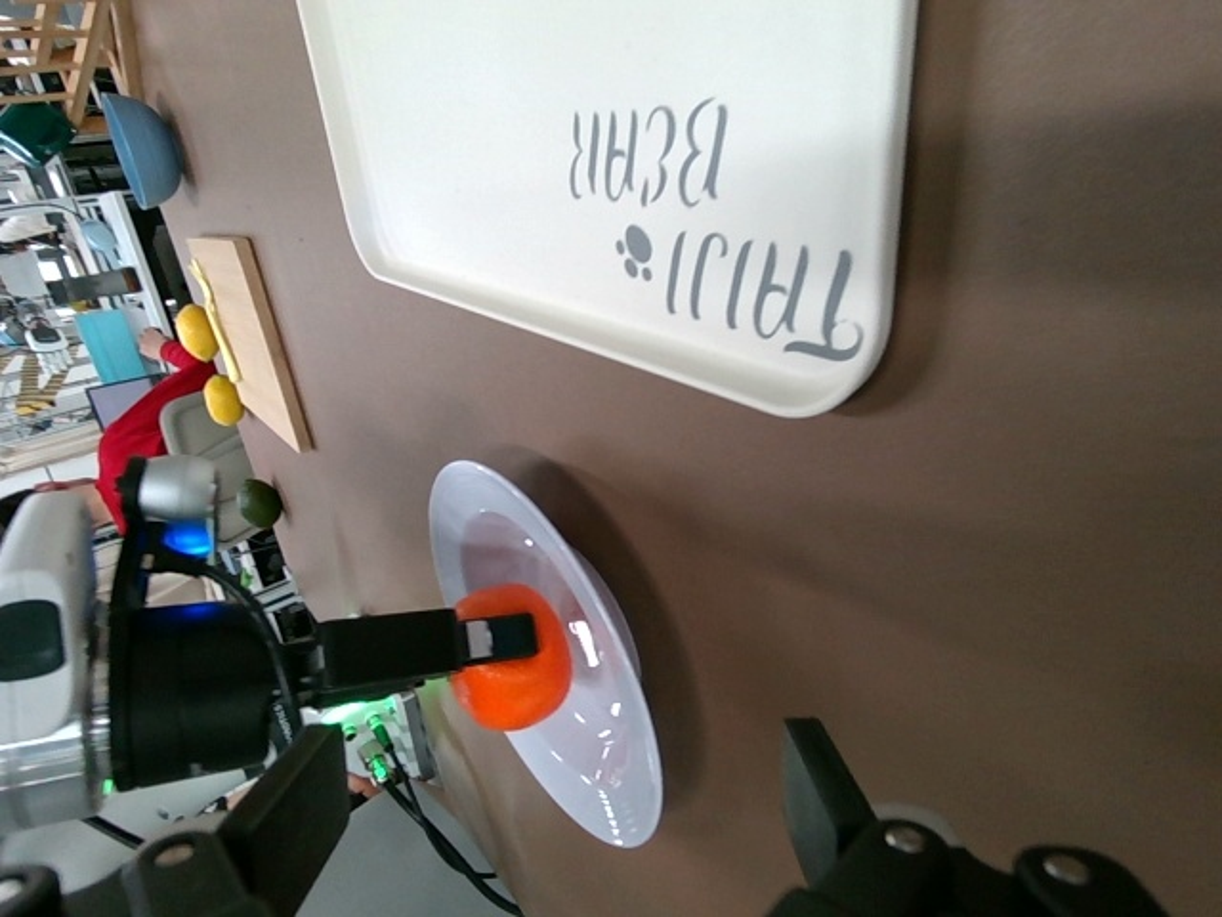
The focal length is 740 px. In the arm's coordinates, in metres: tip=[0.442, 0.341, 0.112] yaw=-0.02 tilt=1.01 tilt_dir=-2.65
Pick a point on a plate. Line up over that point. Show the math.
Plate: at (596, 759)
Going straight down, the gripper lands at: (880, 543)
Offset right in the picture ≈ -0.123 m
Offset up in the picture ≈ -0.211 m
Picture right, in the arm's axes = (cos(yaw), sin(yaw)) = (cos(-0.02), sin(-0.02)) = (1.000, -0.020)
Picture up, in the arm's axes = (-sin(yaw), cos(yaw)) = (0.020, 1.000)
Move = offset right × picture right + offset up × picture up = -0.123 × (1.000, -0.020) + (-0.211) × (0.020, 1.000) = (-0.127, -0.209) m
Target = tip + move = (0.442, 0.341) + (-0.127, -0.209) = (0.315, 0.132) m
Length of the move = √((-0.127)² + (-0.209)²) = 0.245 m
Already lined up (within 0.02 m)? 0.245 ≥ 0.02, so no
